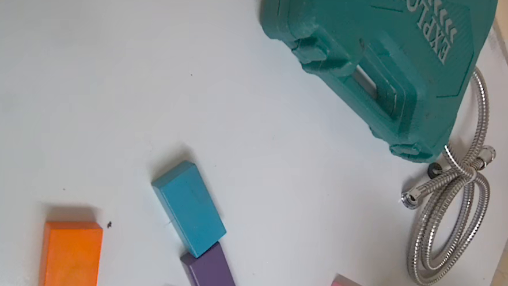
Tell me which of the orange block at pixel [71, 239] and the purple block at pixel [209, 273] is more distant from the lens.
The farther one is the purple block.
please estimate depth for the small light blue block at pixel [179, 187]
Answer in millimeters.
Estimated at 259mm.
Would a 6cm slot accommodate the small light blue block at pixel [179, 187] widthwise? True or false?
true
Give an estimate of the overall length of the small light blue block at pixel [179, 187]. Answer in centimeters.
It's 6.2cm long.
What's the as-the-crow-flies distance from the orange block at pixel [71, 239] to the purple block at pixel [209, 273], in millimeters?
Somewhere around 104mm.
